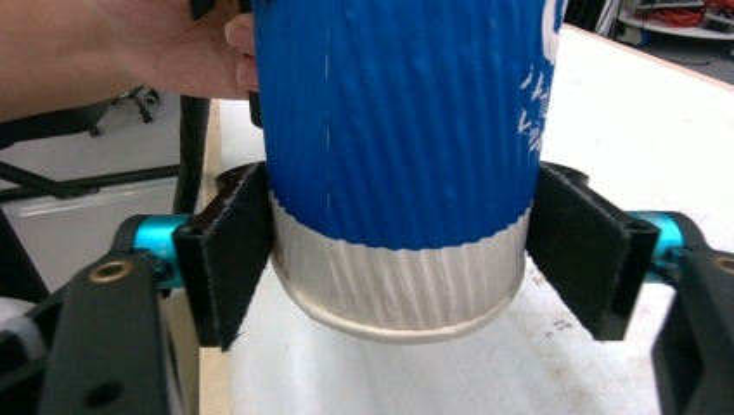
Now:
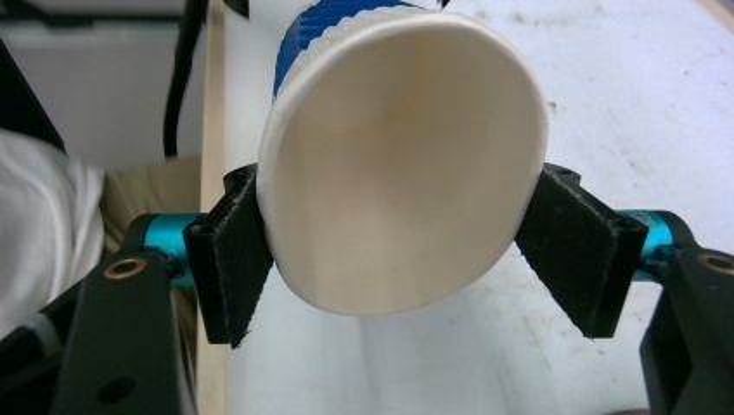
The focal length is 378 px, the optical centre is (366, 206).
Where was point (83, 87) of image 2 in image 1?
[86, 244]
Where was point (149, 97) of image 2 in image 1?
hidden
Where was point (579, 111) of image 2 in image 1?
[602, 171]
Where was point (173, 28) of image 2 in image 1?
[174, 177]
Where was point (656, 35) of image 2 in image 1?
[644, 95]
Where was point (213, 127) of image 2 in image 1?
hidden
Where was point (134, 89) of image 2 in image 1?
hidden
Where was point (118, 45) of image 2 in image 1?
[122, 200]
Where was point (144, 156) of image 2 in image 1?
hidden
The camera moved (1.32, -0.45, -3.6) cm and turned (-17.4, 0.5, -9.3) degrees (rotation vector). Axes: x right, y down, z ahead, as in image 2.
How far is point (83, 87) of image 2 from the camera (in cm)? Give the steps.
Match in image 1: (86, 244)
Lens distortion: small
Without the rotation = (86, 244) rotated by (17.4, -0.5, 9.3) degrees = (78, 80)
Parallax in y = 80 - 87 = -7 px, too small to triangulate
Depth by eye: about 114.1 cm
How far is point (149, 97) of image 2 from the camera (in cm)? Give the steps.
Match in image 1: hidden, so can't triangulate
Depth by eye: about 114.6 cm
